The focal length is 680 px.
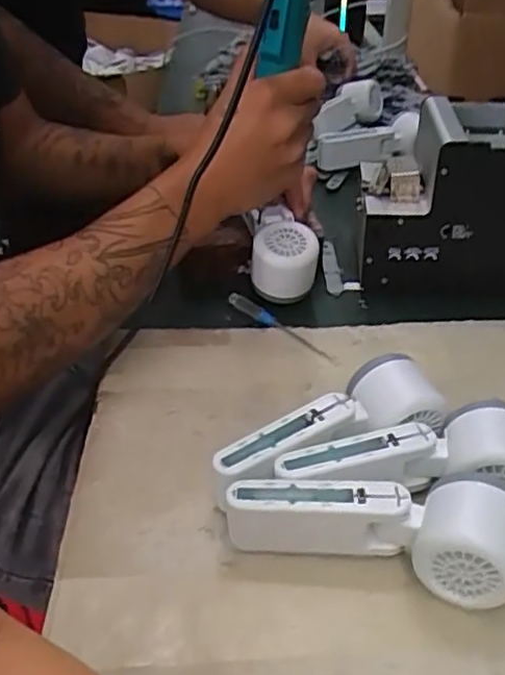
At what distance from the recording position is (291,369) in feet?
1.765

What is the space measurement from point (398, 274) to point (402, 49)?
0.792 meters

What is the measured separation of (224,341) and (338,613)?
10.57 inches

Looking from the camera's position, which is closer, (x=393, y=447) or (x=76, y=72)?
(x=393, y=447)

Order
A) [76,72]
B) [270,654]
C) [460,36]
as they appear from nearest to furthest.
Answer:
1. [270,654]
2. [76,72]
3. [460,36]

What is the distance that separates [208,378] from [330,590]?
0.207 meters

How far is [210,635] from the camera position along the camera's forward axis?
1.165 ft

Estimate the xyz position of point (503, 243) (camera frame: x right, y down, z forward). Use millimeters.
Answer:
(223, -84, 597)

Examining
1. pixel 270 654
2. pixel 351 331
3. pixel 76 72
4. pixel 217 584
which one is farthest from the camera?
pixel 76 72

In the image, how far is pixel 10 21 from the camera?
0.782 m

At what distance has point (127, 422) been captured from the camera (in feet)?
1.619

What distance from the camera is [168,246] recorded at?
1.661 ft

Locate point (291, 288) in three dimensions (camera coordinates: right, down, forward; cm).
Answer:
(3.4, -4.3, 60.0)

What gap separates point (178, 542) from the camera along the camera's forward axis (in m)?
0.406

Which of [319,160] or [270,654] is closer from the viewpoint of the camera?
[270,654]

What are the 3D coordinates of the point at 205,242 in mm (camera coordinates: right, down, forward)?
(-44, -89, 643)

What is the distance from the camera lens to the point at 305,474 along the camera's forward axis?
0.396 meters

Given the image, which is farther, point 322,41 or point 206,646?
point 322,41

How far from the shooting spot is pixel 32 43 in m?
0.804

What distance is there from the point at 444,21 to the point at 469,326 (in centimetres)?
70.2

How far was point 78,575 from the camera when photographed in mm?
386

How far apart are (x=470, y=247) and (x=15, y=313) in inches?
15.18

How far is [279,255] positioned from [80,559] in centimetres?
30.1
